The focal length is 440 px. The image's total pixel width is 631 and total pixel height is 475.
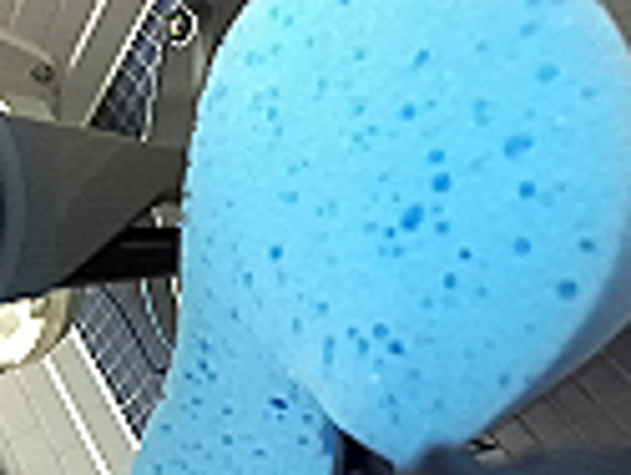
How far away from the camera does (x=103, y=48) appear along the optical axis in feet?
3.630

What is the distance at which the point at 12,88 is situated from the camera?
103.3 cm

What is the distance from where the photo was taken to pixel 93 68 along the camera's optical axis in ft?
3.742

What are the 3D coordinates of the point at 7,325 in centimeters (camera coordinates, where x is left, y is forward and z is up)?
(46.4, 64.5, -13.3)

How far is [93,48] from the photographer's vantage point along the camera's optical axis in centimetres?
111.5

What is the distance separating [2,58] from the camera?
3.229 ft

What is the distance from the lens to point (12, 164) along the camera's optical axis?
142 millimetres

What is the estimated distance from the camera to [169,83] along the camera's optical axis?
2.080 feet

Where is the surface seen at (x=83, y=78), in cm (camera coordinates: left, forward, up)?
(61.9, 115.4, 42.4)

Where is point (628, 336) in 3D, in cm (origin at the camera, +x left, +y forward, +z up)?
(-39.6, 56.7, -12.5)

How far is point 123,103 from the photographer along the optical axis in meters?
1.073

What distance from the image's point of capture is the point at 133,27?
3.449 feet
